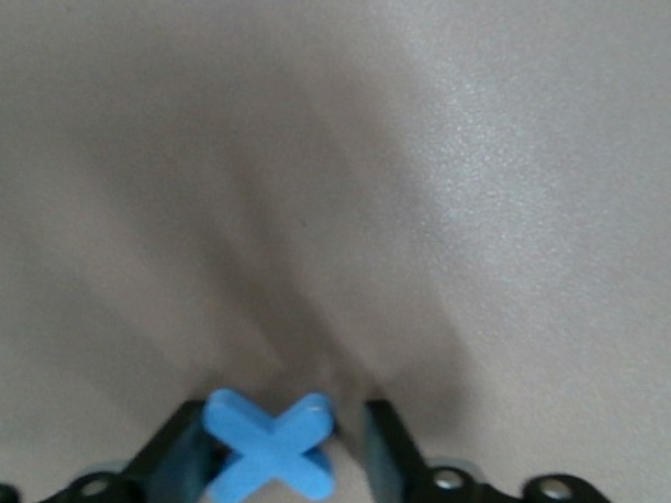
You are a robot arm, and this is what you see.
How far away from the viewer does the surface at (x=161, y=70) sit, in cm? No need to be exact. Tell me briefly.
Approximately 13 centimeters.
How far away does the surface at (x=117, y=361) sit from the point where this was shot, in cm? No need to be exact. Tell me briefly.
Estimated at 15 centimeters.
What distance is the surface at (x=167, y=24) from the camera at, in cm? No need to be exact. Answer in a sentence.
I'd estimate 13 centimeters.
From this vantage point, how far off is the surface at (x=564, y=212), in cm? No need to be exact. Answer in a sentence.
It's about 14 centimeters away.
Please estimate how far the surface at (x=88, y=144) lies from the surface at (x=506, y=47). Report lengths in cm. No need to be exact. Tell me briefly.
roughly 10 centimeters
The surface at (x=506, y=47) — depth, in cm? No need to be exact. Answer in a sentence.
I'd say 13 centimeters.
Could you estimate how far the surface at (x=88, y=144) is from the camera, in cm? No need to be exact. Answer in a sentence.
The surface at (x=88, y=144) sits about 13 centimeters away.
